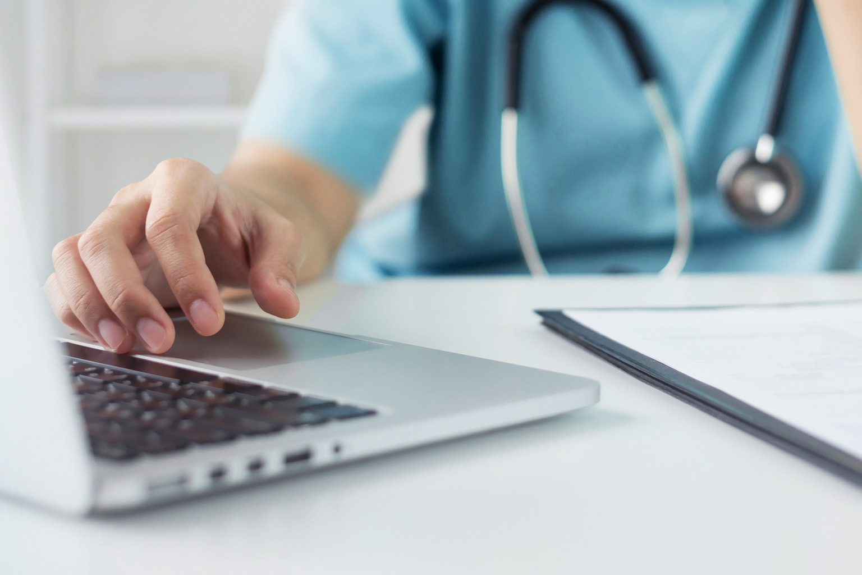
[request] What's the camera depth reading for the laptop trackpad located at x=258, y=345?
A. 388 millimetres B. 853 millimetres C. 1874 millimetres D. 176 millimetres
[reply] A
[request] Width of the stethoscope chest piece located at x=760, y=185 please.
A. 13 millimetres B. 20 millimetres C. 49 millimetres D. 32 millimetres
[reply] C
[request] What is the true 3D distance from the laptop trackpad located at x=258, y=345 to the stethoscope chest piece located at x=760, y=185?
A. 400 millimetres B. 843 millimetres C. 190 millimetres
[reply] A
